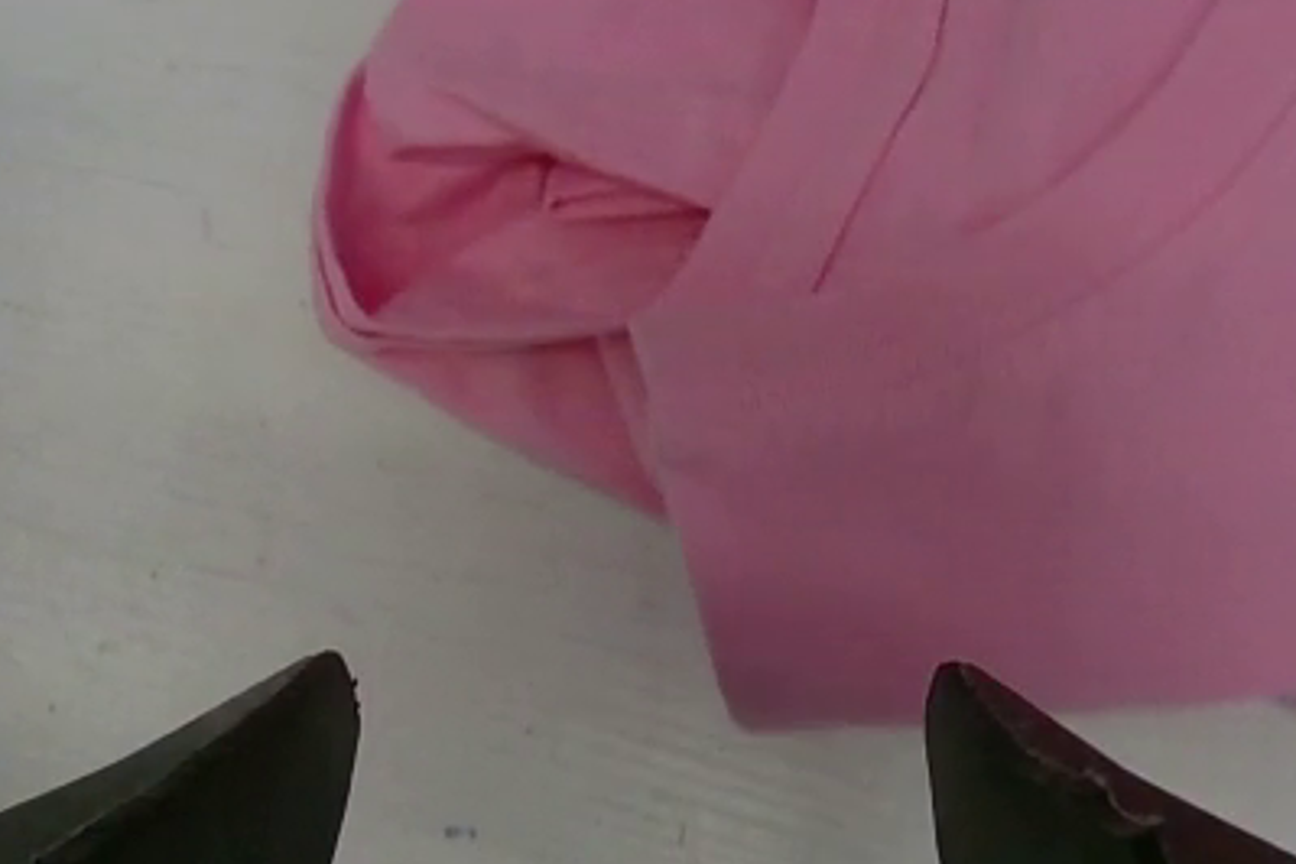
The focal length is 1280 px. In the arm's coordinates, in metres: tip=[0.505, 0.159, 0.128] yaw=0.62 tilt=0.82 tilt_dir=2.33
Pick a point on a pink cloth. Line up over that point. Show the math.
Pink cloth: pixel (1183, 306)
Spot straight below the gripper: (707, 615)
Error right in the picture ≈ 0.077 m
Error up in the picture ≈ 0.052 m
Picture right, in the arm's axes = (cos(yaw), sin(yaw)) = (cos(0.62), sin(0.62)) = (0.814, 0.581)
Picture up, in the arm's axes = (-sin(yaw), cos(yaw)) = (-0.581, 0.814)
Move = error right · picture right + error up · picture up = 0.077 · (0.814, 0.581) + 0.052 · (-0.581, 0.814) = (0.032, 0.087) m
Goal = tip + move = (0.505, 0.159) + (0.032, 0.087) = (0.537, 0.246) m
Distance to move = √(0.032² + 0.087²) = 0.093 m
Lined up before the move (within 0.02 m)? 0.093 ≥ 0.02, so no
